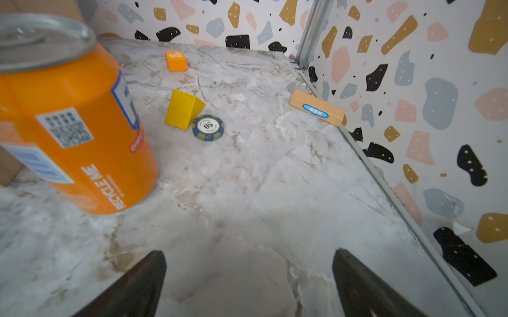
Operator: Give the depth of the orange fanta can relative to the camera.
Options: 0.029 m | 0.050 m | 0.147 m | 0.086 m
Robot: 0.086 m
Operator: So how far away from us is the chip in this picture?
Options: 0.106 m | 0.496 m | 0.229 m | 1.077 m
Robot: 0.229 m
Operator: Estimate the distance from the camera to the lid at [43, 41].
Options: 0.126 m | 0.082 m
Robot: 0.082 m
